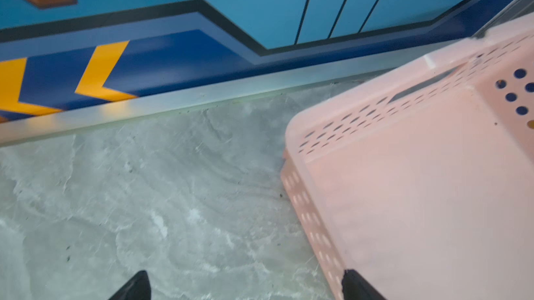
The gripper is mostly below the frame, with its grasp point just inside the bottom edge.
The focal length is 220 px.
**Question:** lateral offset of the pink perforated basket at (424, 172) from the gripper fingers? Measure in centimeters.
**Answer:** 16.9cm right to line up with the pink perforated basket at (424, 172).

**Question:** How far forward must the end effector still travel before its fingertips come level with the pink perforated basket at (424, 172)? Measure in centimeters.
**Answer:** Looks like 12.1cm.

